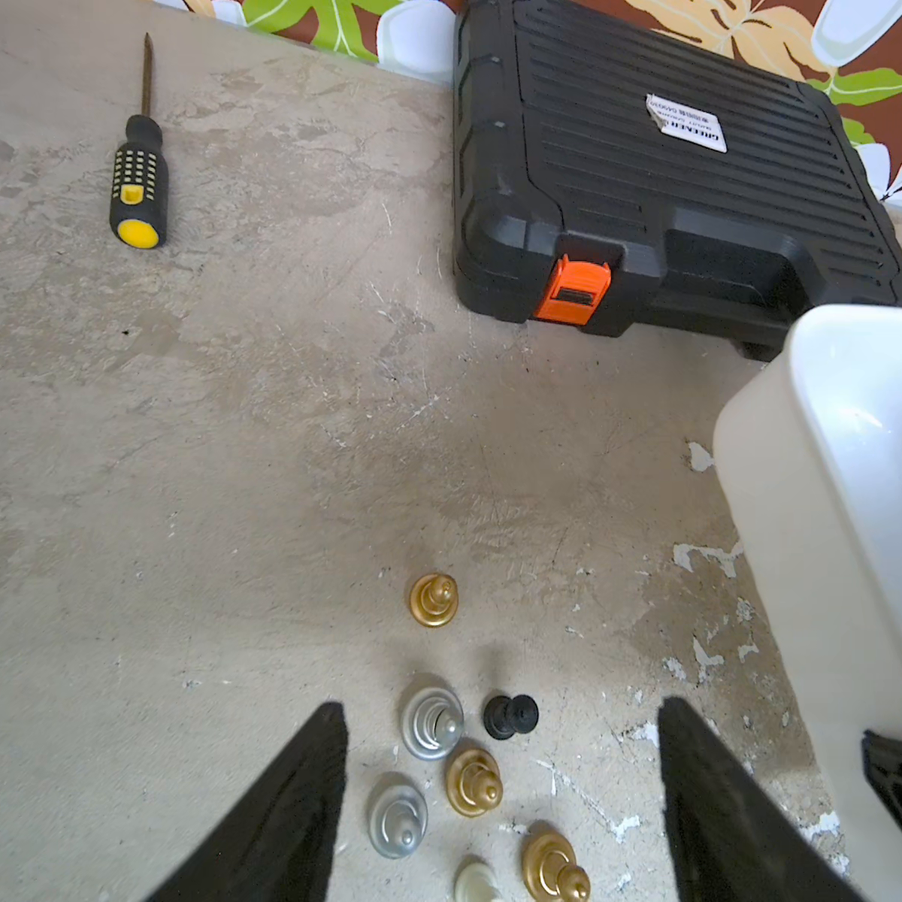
With the gripper as reference, the gold pawn seen at (552, 853) sits to the right.
Along where the gripper points, the separation between its tips and the gold pawn seen at (552, 853) is 0.06 metres.
For the fingers to point right at the gold pawn seen at (552, 853), the wrist-cam view says move down.
